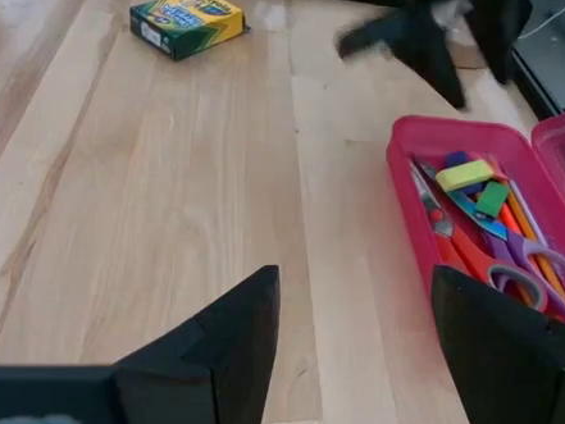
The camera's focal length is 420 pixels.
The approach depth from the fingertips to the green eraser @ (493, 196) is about 0.250 meters.
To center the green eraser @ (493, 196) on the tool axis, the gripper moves 0.147 meters to the right and 0.060 meters down.
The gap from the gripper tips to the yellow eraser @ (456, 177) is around 0.291 meters.
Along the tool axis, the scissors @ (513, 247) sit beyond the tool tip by 0.205 meters.
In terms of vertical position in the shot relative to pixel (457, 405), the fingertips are further up.
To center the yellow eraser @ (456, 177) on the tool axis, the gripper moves 0.116 meters to the right and 0.046 meters down.
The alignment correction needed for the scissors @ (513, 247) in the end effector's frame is 0.149 meters to the right and 0.088 meters down.
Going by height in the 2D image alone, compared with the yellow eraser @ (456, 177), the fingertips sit lower.
